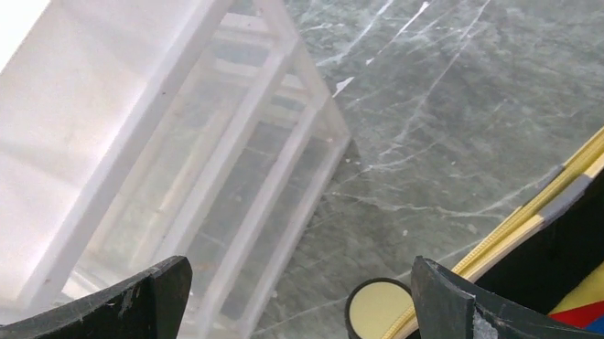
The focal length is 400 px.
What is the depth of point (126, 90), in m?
0.184
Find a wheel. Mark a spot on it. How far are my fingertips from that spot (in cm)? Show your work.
Where the fingertips would meet: pixel (300, 267), depth ≈ 14.9 cm
Wheel: pixel (378, 306), depth ≈ 27.8 cm
Forward = object depth - fingertip depth = 27.8 - 14.9 = 12.9 cm
Right of the fingertips ≈ 5.0 cm
Down from the fingertips ≈ 4.4 cm
Straight-line distance = sqrt(forward^2 + right^2 + down^2) = sqrt(12.9^2 + 5.0^2 + 4.4^2) = 14.5 cm
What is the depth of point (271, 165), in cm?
31.4
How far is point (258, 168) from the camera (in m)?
0.303
